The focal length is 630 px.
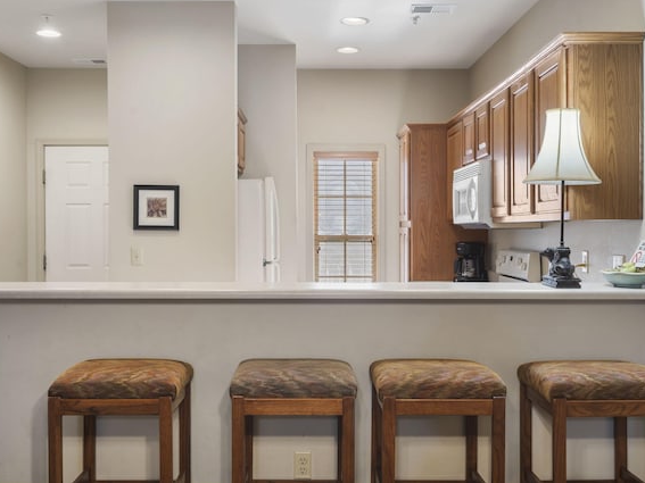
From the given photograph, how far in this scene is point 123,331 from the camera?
2.48m

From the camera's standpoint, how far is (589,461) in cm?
249

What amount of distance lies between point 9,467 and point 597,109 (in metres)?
2.80

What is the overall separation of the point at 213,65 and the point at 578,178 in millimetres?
2235

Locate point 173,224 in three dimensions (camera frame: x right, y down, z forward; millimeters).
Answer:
(-891, -102, 3759)

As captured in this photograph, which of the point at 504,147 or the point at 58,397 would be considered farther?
the point at 504,147

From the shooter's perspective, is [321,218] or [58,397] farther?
[321,218]

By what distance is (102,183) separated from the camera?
5.26 metres

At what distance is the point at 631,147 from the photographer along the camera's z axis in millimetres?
2618

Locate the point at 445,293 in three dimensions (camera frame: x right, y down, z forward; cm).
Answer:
(46, 20, 237)

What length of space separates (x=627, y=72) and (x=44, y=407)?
272 cm

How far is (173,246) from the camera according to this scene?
3.78 m

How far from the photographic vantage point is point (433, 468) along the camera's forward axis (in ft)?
8.20

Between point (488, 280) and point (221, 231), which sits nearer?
point (221, 231)

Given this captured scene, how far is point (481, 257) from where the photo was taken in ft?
16.1

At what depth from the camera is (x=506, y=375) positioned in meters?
2.50

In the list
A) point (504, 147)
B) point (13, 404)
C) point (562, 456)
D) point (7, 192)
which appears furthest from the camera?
point (7, 192)

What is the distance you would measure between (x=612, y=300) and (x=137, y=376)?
5.90 feet

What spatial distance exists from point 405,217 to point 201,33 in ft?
7.65

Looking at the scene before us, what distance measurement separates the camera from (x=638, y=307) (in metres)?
2.50

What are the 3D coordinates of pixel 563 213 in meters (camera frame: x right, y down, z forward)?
(0.99, -0.12, 2.60)

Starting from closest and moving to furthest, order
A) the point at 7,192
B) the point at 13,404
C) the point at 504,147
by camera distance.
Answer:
the point at 13,404 → the point at 504,147 → the point at 7,192

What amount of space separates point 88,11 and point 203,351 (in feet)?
8.19
